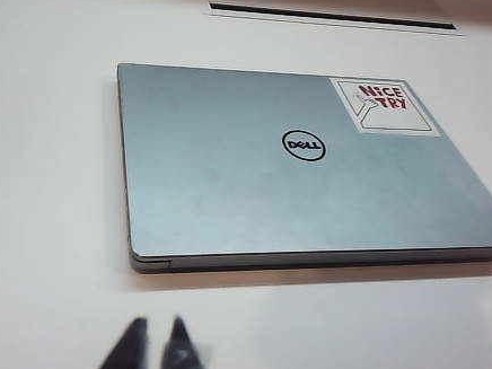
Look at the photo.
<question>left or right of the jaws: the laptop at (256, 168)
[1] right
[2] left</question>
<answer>[1] right</answer>
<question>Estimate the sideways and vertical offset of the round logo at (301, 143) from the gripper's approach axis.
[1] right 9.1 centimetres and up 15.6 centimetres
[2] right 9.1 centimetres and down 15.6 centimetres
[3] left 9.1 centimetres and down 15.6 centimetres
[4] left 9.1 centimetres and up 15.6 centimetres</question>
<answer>[2] right 9.1 centimetres and down 15.6 centimetres</answer>
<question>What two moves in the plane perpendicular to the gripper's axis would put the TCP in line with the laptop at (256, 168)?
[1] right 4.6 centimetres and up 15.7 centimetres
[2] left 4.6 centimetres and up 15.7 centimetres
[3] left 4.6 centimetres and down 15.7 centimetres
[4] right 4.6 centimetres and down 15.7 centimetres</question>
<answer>[4] right 4.6 centimetres and down 15.7 centimetres</answer>
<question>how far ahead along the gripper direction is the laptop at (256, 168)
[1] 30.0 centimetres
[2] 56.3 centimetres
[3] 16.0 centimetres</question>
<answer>[1] 30.0 centimetres</answer>
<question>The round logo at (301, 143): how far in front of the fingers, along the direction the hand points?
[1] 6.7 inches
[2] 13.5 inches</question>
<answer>[2] 13.5 inches</answer>
